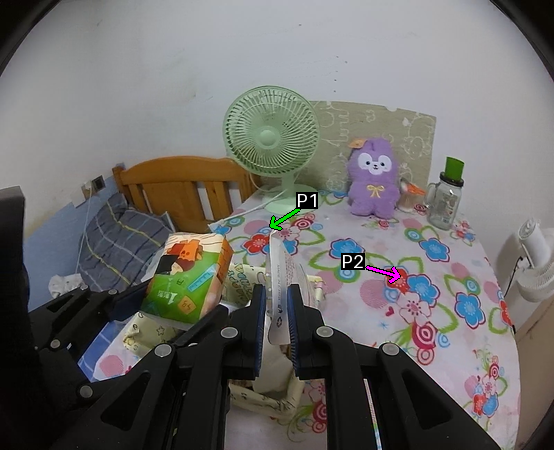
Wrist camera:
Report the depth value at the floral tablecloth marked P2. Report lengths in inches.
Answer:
13.5 inches
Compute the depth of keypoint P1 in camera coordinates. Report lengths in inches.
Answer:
20.4 inches
